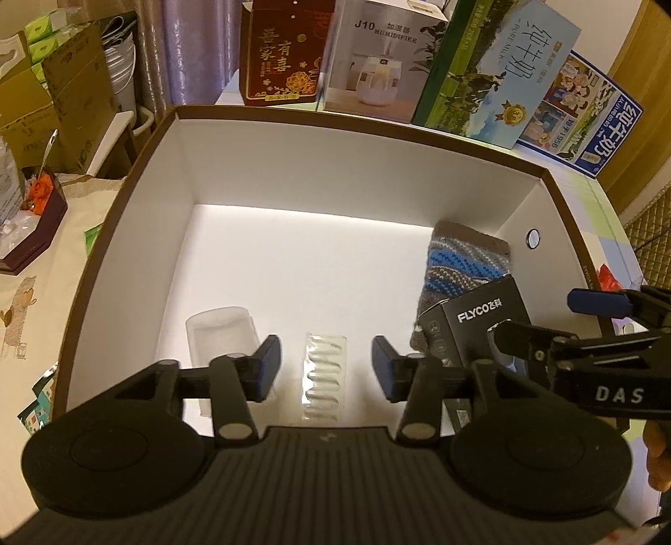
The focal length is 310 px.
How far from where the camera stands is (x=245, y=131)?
0.219 meters

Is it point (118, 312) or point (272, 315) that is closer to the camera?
point (118, 312)

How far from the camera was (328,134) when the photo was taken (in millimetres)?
225

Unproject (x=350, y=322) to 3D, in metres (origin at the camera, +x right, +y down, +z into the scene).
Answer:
(0.018, 0.046, 0.260)

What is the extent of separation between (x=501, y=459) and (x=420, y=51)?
43.1cm

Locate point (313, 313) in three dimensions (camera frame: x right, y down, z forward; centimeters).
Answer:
(-1.3, 3.8, 25.9)

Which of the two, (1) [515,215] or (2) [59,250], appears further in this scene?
(2) [59,250]

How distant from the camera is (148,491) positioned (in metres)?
0.038

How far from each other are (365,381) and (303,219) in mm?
161

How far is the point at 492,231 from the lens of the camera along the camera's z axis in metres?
0.325

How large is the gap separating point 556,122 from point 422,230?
0.415m

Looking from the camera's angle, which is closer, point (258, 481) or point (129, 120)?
point (258, 481)

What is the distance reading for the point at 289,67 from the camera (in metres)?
0.353

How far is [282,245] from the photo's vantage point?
0.936 ft

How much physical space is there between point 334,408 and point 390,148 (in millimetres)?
197

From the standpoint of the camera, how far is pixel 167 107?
116.2 cm

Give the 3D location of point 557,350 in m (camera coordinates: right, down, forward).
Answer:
(0.105, 0.038, 0.111)

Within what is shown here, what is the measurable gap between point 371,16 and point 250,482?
42.0 centimetres

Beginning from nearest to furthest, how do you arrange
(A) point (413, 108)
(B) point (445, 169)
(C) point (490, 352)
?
(C) point (490, 352), (B) point (445, 169), (A) point (413, 108)

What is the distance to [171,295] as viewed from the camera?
0.792ft

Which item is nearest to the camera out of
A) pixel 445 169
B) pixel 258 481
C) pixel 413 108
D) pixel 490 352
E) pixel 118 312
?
pixel 258 481

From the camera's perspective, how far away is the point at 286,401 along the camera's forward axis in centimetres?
21.9

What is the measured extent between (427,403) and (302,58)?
1.371 ft
